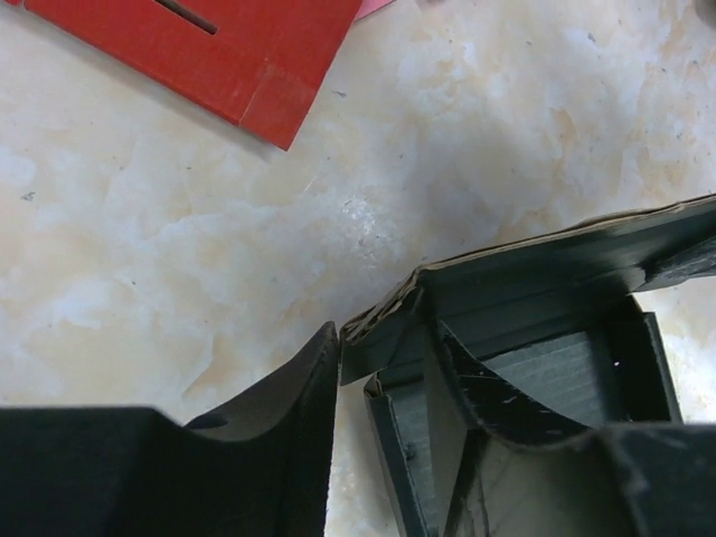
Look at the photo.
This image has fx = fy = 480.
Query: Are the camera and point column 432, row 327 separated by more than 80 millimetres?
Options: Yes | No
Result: Yes
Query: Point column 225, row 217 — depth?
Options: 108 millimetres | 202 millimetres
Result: 202 millimetres
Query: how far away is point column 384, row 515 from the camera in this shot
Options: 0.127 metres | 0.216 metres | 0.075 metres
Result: 0.216 metres
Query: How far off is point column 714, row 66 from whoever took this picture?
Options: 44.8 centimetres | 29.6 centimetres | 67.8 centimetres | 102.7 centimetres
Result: 29.6 centimetres
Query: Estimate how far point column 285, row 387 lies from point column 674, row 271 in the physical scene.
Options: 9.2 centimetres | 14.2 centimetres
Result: 14.2 centimetres
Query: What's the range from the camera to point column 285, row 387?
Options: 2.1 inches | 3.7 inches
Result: 3.7 inches
